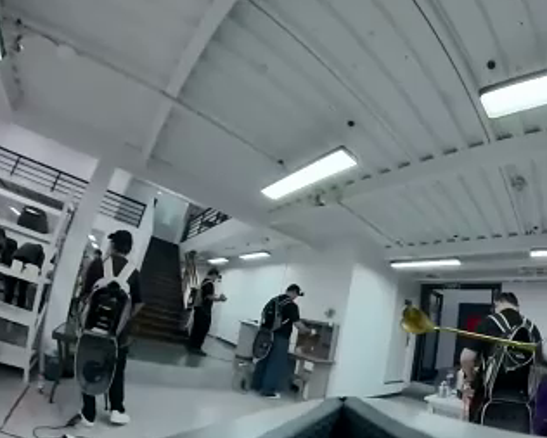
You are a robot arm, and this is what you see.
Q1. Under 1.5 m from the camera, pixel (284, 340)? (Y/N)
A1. N

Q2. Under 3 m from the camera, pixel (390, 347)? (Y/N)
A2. N

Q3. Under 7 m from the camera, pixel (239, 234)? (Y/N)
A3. Y

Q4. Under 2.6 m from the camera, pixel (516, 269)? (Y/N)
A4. N

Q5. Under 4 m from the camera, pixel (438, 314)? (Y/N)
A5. N

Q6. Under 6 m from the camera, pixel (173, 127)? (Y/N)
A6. Y

